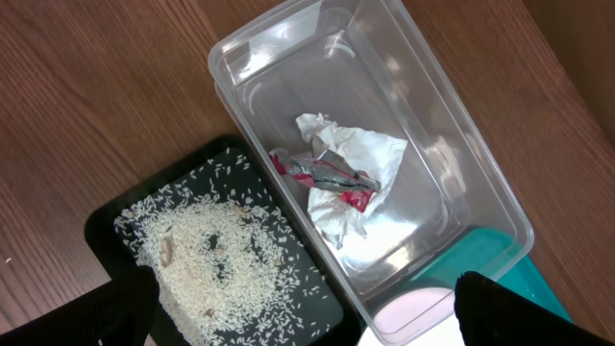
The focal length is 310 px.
Question: Is the black tray @ (113, 254) found on the right side of the jaws from the camera's view?
Answer: nope

